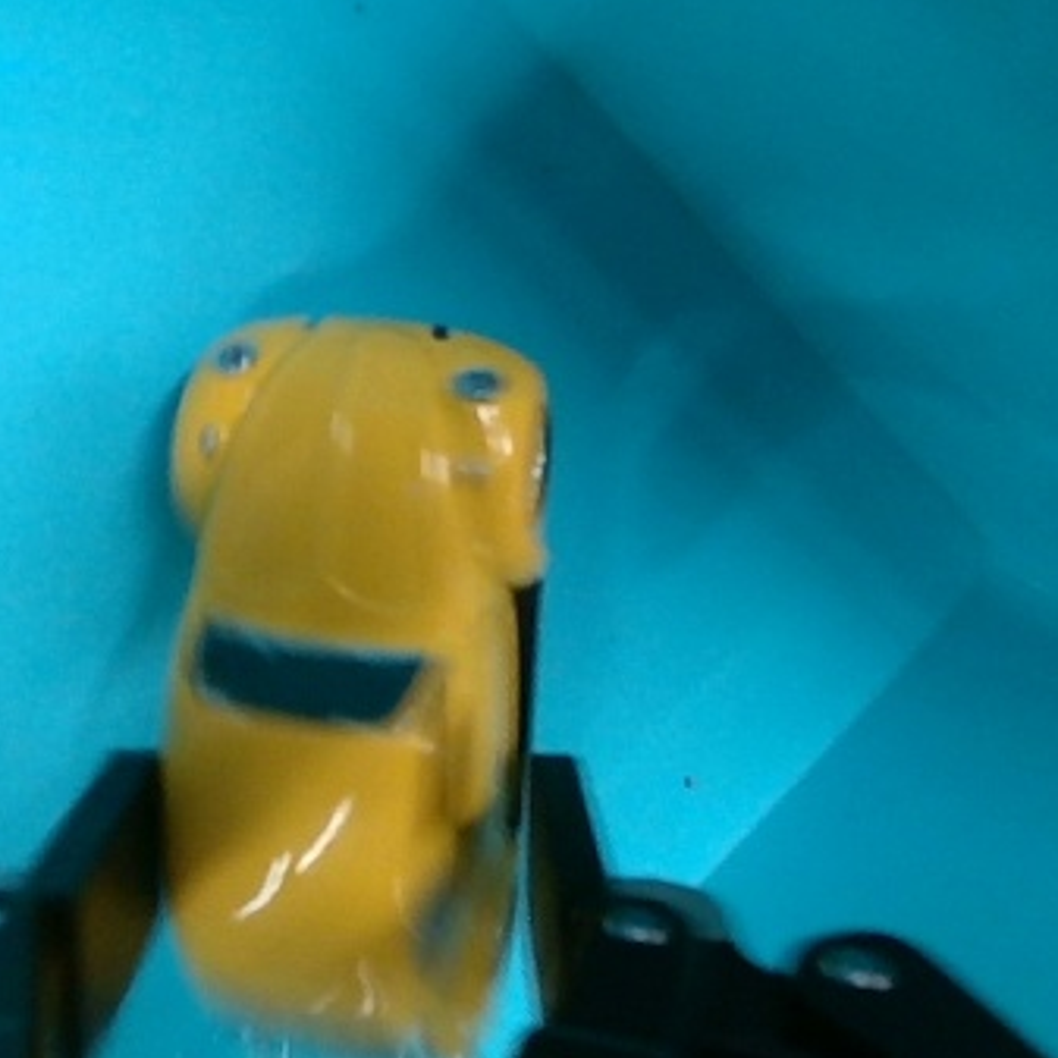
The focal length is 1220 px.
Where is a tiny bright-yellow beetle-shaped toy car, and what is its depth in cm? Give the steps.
Position in the image: (346, 689)
Edges: (342, 1046), (364, 321)
Size in pixels = √((364 - 342)² + (1046 - 321)²) = 725 px
True size ≈ 8.5 cm
Distance = focal length × true size / size in pixels = 1220 × 8.5 / 725 = 14.3 cm
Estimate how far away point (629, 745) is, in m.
0.225
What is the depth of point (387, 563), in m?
0.139
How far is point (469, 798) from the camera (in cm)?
13.5
